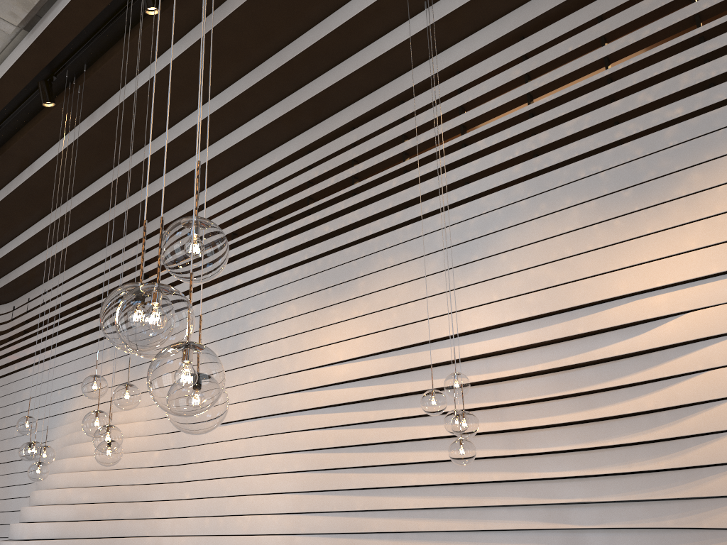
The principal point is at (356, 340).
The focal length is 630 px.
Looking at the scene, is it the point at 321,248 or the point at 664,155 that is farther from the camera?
the point at 321,248

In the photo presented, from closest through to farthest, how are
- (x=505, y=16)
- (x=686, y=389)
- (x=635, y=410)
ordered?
(x=686, y=389)
(x=635, y=410)
(x=505, y=16)

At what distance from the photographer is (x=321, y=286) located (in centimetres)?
579

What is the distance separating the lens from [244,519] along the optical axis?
5.86m

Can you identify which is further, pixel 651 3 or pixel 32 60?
pixel 32 60

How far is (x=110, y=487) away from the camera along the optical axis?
22.4ft

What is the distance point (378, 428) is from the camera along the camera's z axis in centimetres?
526

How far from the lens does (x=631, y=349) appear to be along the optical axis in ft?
13.1

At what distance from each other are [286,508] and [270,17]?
4324 mm

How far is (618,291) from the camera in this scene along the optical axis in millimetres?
4026

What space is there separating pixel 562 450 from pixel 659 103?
2437 millimetres

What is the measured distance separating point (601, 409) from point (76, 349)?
7279 mm

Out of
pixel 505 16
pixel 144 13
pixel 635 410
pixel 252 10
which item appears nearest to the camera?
pixel 635 410

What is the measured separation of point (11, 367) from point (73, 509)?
14.1ft

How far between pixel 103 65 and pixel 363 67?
2.67 metres

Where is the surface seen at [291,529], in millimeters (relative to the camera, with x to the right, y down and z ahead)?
(-576, 1685, 5562)

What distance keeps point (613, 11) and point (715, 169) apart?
1.58 metres

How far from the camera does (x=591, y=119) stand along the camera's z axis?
14.3 ft

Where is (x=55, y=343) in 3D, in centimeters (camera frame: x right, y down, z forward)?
(-441, 4, 916)

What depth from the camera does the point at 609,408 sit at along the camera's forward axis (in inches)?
164

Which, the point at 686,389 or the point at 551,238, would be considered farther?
the point at 551,238

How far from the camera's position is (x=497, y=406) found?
15.6 ft

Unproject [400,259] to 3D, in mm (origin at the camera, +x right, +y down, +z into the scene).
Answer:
(373, -677, 5240)
